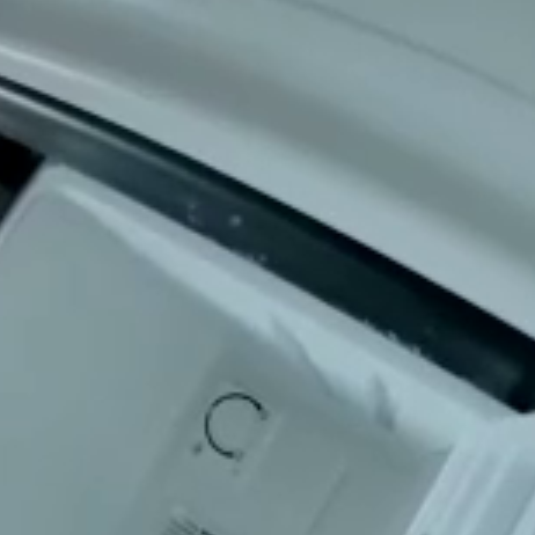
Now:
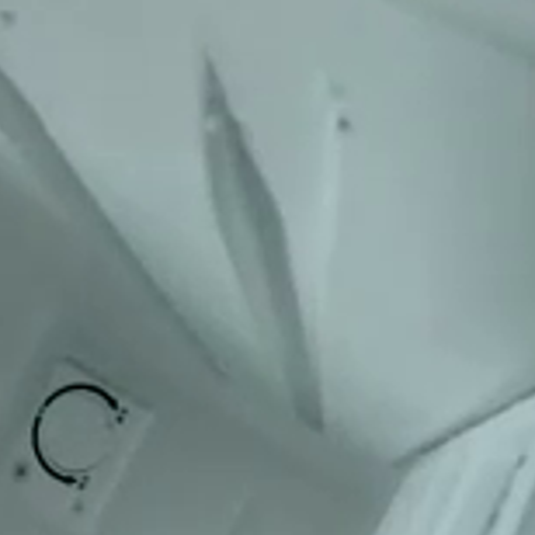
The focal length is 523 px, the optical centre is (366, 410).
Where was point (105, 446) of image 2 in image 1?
[254, 433]
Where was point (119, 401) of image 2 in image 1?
[263, 405]
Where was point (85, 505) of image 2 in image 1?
[239, 470]
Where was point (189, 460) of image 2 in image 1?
[307, 443]
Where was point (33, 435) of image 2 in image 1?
[205, 425]
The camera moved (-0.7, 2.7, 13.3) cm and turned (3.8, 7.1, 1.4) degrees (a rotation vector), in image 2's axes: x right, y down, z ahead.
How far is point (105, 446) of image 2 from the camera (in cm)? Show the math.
In image 1: (254, 433)
Lens distortion: too large to triangulate
Estimated depth ≈ 22.7 cm
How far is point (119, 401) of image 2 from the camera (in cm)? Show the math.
In image 1: (263, 405)
Lens distortion: too large to triangulate
Estimated depth ≈ 23.0 cm
